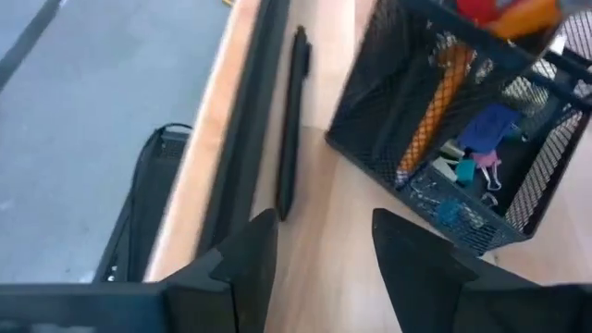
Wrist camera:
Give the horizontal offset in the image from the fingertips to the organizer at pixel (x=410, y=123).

4.3 centimeters to the right

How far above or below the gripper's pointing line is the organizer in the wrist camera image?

2.8 centimeters up

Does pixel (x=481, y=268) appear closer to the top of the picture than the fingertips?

no

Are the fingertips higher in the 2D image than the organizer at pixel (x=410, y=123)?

no

